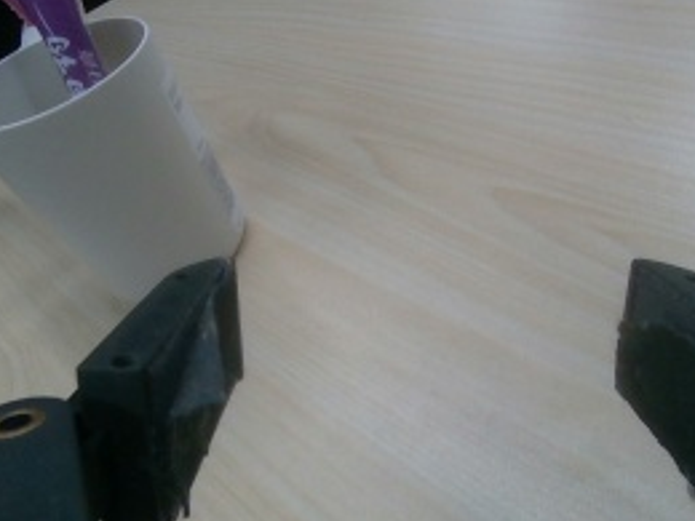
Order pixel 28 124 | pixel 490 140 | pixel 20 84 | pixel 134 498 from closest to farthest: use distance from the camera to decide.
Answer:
1. pixel 134 498
2. pixel 28 124
3. pixel 20 84
4. pixel 490 140

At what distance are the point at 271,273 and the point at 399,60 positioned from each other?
0.17 m

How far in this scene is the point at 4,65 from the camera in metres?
0.23

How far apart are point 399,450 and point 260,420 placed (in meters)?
0.05

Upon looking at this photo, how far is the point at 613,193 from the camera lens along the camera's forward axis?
224mm

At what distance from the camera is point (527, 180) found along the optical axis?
0.799 ft

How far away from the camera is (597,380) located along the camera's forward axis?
6.92 inches

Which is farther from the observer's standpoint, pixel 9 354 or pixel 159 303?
pixel 9 354

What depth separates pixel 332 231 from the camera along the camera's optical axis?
25.9 cm

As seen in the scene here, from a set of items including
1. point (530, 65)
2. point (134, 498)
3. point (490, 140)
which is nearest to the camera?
point (134, 498)

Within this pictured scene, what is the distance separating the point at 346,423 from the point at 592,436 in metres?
0.08

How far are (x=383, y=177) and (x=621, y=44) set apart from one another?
145 mm

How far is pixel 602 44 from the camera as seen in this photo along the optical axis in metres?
0.30

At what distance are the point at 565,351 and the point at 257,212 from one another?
161 mm

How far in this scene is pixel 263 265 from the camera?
257mm

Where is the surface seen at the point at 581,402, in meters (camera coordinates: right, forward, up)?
(0.071, 0.173, -0.043)

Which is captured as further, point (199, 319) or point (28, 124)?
point (28, 124)

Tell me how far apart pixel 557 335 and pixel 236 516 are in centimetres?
11.8

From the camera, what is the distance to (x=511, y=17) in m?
0.34

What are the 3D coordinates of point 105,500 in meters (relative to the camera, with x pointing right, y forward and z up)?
(-0.028, 0.070, -0.028)

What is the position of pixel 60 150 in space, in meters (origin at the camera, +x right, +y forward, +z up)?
(-0.095, 0.196, 0.036)

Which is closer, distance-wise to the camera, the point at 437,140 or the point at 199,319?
the point at 199,319

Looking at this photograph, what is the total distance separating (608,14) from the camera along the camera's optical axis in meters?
0.31
